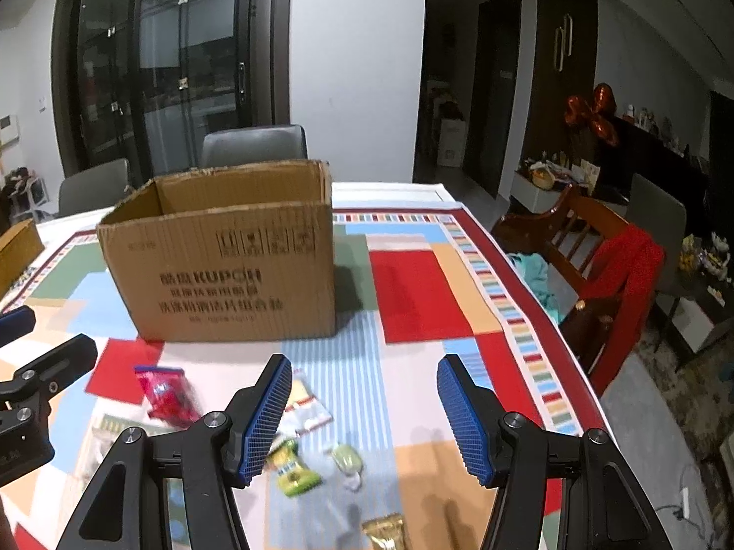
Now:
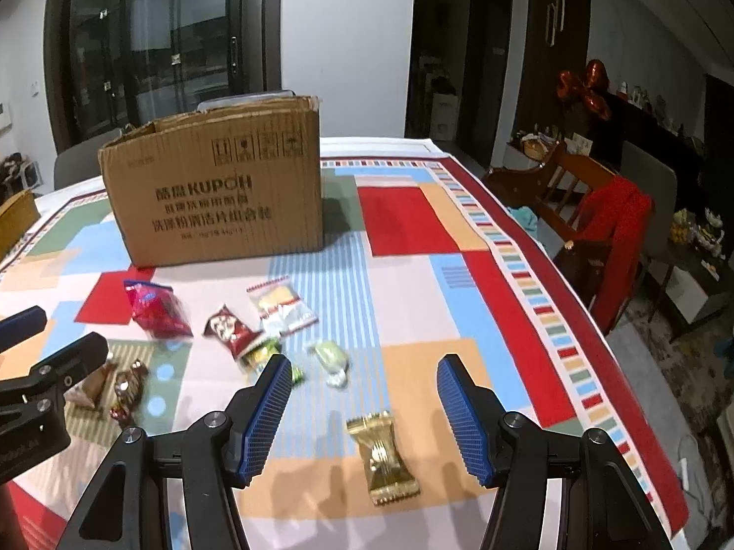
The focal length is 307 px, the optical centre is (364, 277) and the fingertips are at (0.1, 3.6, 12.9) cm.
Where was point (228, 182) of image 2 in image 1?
[236, 274]
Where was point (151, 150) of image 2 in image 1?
[152, 236]
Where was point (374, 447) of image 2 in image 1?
[385, 544]
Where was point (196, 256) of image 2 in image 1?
[206, 336]
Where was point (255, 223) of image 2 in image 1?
[266, 313]
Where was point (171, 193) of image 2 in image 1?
[176, 280]
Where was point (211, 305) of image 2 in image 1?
[225, 391]
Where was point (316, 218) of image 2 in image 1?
[329, 305]
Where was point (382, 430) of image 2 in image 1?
[393, 530]
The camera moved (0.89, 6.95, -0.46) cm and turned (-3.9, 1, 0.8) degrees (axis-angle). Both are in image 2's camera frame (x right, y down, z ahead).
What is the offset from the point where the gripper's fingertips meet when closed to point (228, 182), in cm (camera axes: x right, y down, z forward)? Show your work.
Match in image 1: (236, 274)
Lens distortion: too large to triangulate
Depth by eye ≈ 25.3 cm
Right of the camera ≈ -12.5 cm
Down from the camera ≈ -8.8 cm
From the fingertips = (right, down, depth) - fingertips = (-12.5, -8.8, 25.3) - (0.1, 3.6, 12.9) = (-12.6, -12.4, 12.4) cm
Would closing now pinch that exact spot? no
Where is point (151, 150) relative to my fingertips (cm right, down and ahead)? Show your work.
Match in image 1: (152, 236)
Lens distortion: too large to triangulate
Depth by eye ≈ 21.4 cm
Right of the camera ≈ -19.6 cm
Down from the camera ≈ -11.7 cm
From the fingertips = (right, down, depth) - fingertips = (-19.6, -11.7, 21.4) - (0.1, 3.6, 12.9) = (-19.7, -15.3, 8.5) cm
Would closing now pinch that exact spot? no
